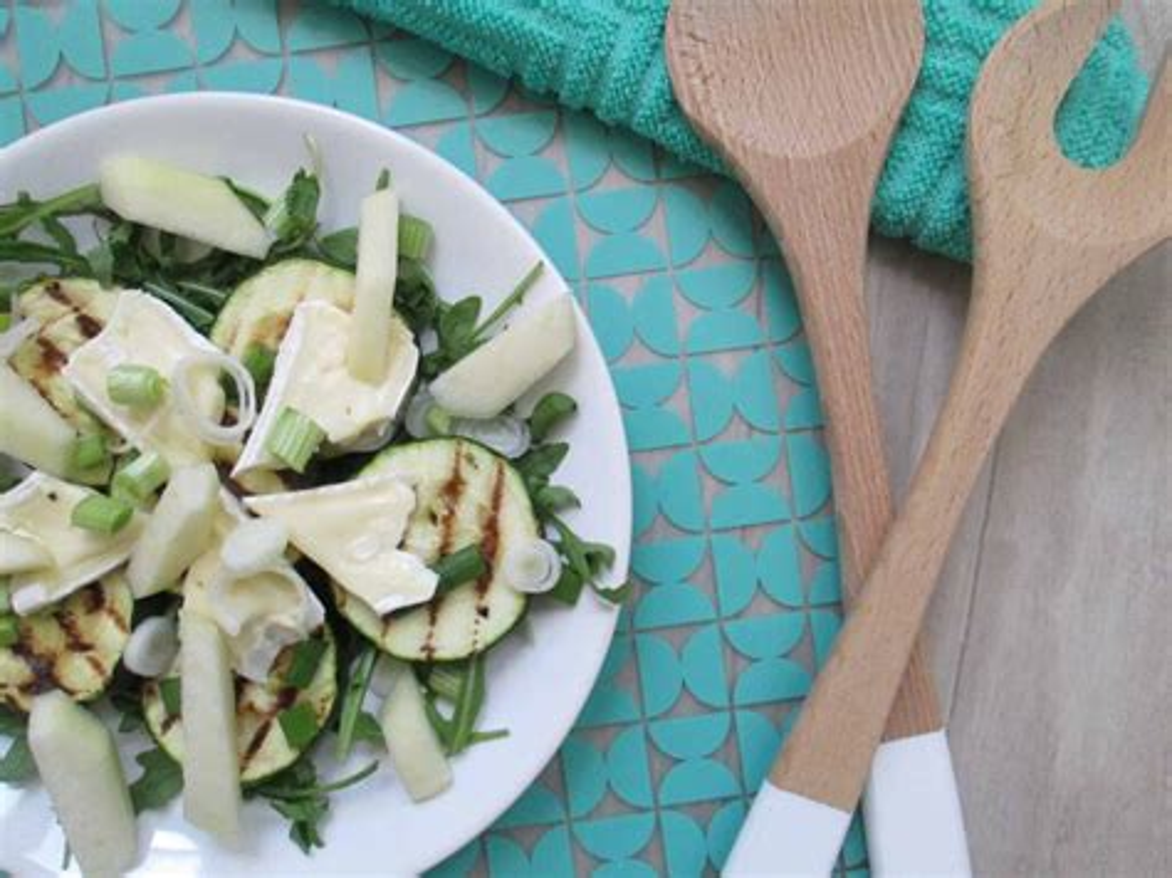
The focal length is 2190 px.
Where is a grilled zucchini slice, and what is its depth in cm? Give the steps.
Pixel: (441, 530)
Edges: (433, 659), (471, 443)
Size in pixels = sqrt((471 - 433)^2 + (659 - 443)^2) = 219 px
Real size ≈ 5.8 cm
Depth = focal length * real size / size in pixels = 2190 * 5.8 / 219 = 58.0 cm
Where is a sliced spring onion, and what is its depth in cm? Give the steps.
Pixel: (201, 416)
Edges: (189, 357), (241, 436)
Size in pixels = sqrt((241 - 189)^2 + (436 - 357)^2) = 95 px
Real size ≈ 2.5 cm
Depth = focal length * real size / size in pixels = 2190 * 2.5 / 95 = 57.6 cm
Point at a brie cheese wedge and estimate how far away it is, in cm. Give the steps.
Pixel: (357, 537)
Edges: (248, 498), (433, 589)
Size in pixels = sqrt((433 - 248)^2 + (589 - 498)^2) = 206 px
Real size ≈ 5.4 cm
Depth = focal length * real size / size in pixels = 2190 * 5.4 / 206 = 57.4 cm
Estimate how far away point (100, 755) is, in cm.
57.8
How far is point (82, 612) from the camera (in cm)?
58.2
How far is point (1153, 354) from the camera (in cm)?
63.5
